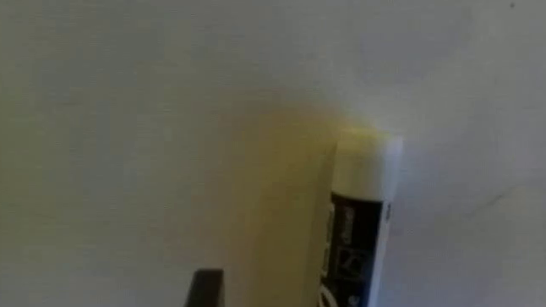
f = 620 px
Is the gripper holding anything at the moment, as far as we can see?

Nothing that can be seen

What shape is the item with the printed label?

It is a long, narrow cylinder.

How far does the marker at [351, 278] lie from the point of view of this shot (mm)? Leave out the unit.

176

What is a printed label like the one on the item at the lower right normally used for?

It normally tells people what the product is and who makes it.

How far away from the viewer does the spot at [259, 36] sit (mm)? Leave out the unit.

183

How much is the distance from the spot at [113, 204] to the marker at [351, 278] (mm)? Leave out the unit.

75

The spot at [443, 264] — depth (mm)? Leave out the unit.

198

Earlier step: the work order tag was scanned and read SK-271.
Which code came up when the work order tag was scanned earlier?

SK-271

